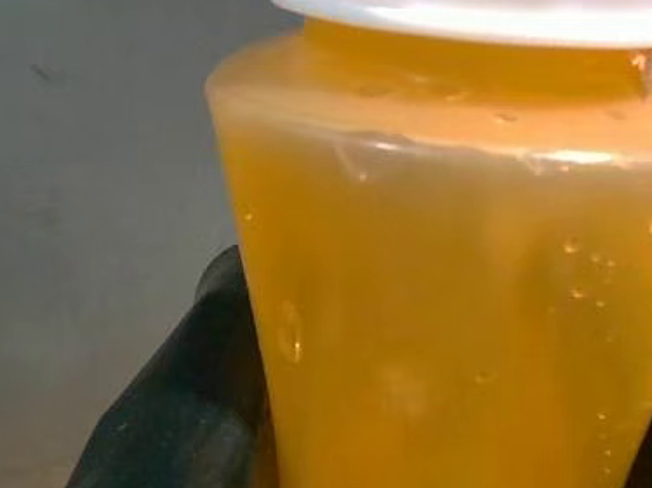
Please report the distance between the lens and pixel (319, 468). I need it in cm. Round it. About 6 cm.
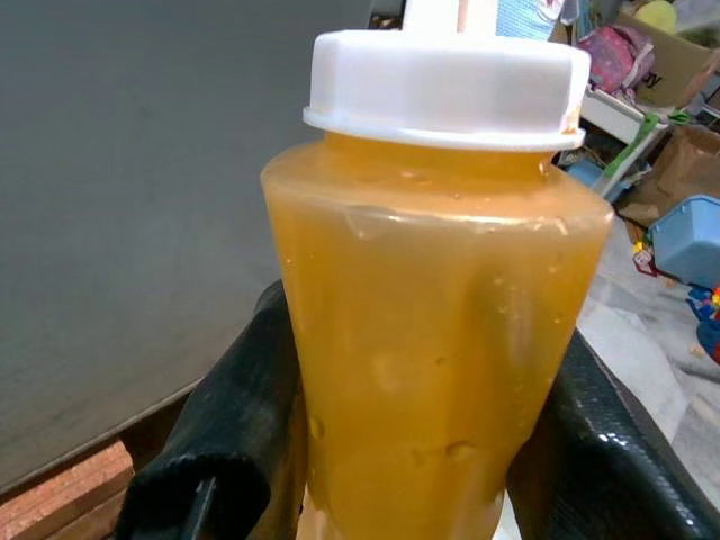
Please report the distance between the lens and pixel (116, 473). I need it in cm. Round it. About 56 cm.
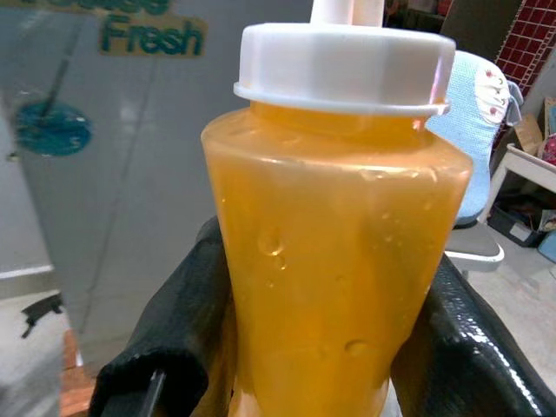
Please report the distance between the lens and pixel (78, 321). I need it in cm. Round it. About 59 cm.
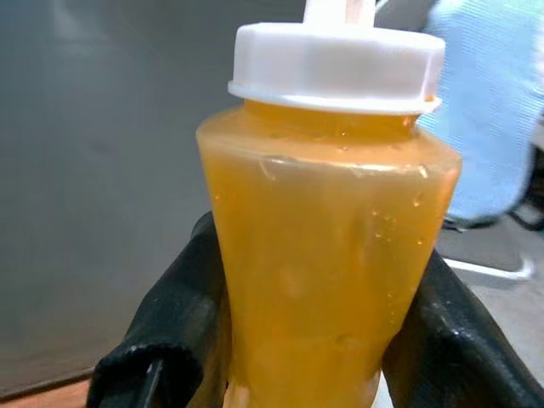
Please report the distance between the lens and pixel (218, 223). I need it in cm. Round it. About 6 cm.
